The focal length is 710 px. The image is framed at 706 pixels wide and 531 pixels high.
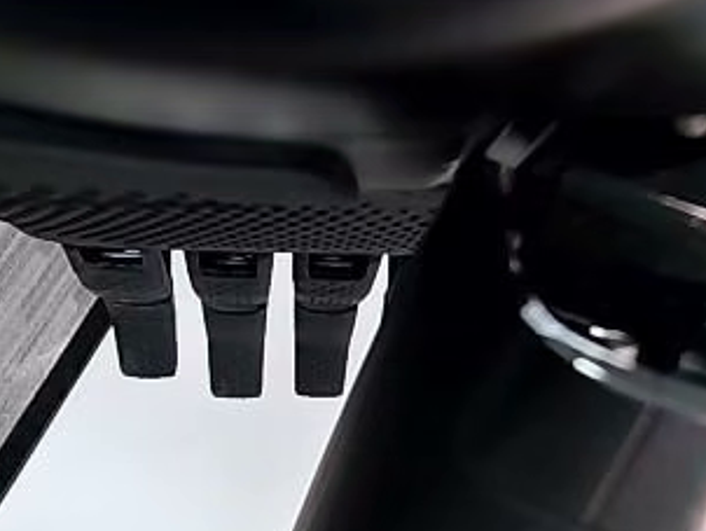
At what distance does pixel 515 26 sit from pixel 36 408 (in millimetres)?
1148

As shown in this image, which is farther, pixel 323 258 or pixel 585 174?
pixel 323 258

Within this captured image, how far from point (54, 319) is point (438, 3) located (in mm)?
1240

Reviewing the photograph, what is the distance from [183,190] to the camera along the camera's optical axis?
0.072m

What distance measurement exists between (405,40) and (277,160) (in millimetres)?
17

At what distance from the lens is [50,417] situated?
3.450 ft

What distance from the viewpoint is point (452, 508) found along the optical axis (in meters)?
0.063

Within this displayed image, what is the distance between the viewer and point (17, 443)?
1033mm

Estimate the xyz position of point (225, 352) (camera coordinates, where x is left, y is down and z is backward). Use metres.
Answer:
(0.033, 0.022, -0.179)

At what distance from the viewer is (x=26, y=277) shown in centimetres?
109.6

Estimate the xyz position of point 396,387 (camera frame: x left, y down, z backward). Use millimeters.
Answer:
(-4, 12, -70)

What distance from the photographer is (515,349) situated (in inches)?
2.41

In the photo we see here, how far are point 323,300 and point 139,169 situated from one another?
8.8cm

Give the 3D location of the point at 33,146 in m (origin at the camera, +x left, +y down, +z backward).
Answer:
(0.028, -0.010, -0.063)

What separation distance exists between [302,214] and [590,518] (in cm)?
4.9

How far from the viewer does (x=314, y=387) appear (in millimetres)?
182

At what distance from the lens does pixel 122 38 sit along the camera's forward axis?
0.055 m

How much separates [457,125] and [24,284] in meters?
1.162

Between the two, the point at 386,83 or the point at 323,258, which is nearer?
the point at 386,83

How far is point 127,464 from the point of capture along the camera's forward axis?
0.983 meters

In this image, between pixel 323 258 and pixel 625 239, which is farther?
pixel 323 258
